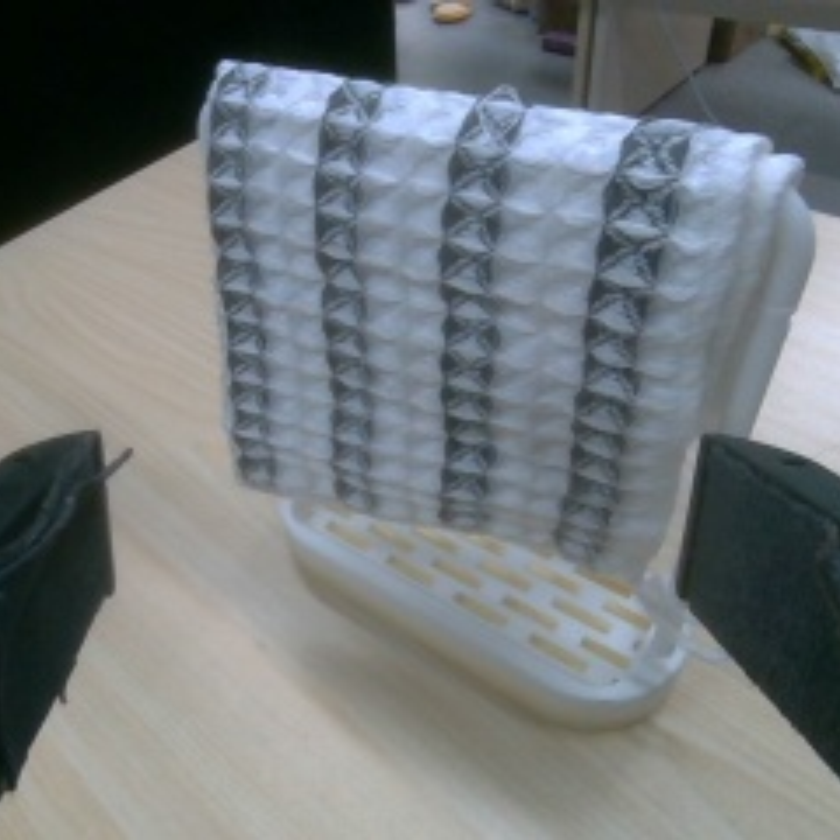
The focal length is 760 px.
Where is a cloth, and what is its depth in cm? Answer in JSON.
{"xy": [491, 257], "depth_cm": 17.1}
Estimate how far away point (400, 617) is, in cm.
28.8
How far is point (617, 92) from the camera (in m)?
1.690
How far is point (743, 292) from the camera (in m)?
0.149
